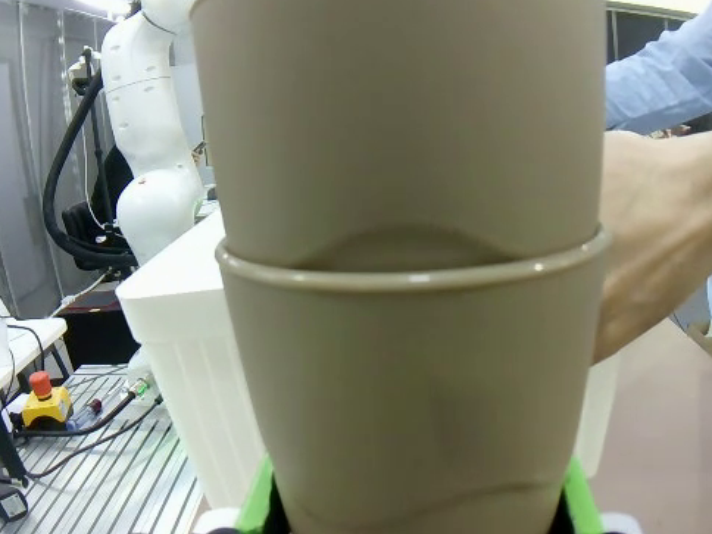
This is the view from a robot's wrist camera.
For this image, determine the depth of the spot at (475, 368). I need it in mm.
Answer: Somewhere near 72 mm.
Can you tell how far the spot at (564, 100) is from the camera in mm?
Answer: Close to 66 mm.
Need depth of the spot at (706, 40) from the camera. I need it in mm.
Answer: Around 521 mm.
Estimate the distance that separates the spot at (475, 368) and the spot at (315, 161). I need it in mm.
Answer: Around 36 mm, point to point.
